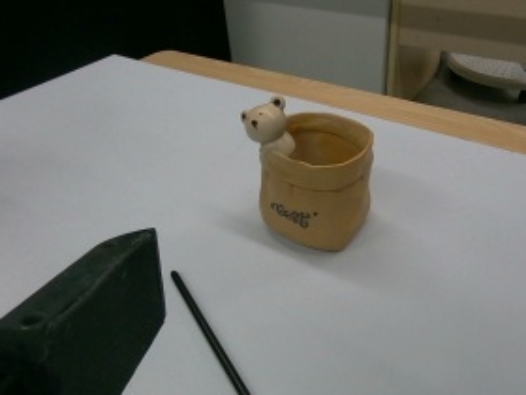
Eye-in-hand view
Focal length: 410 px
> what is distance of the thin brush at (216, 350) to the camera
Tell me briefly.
Estimated at 9.5 inches.
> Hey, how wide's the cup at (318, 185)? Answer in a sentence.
My estimate is 2.9 inches.
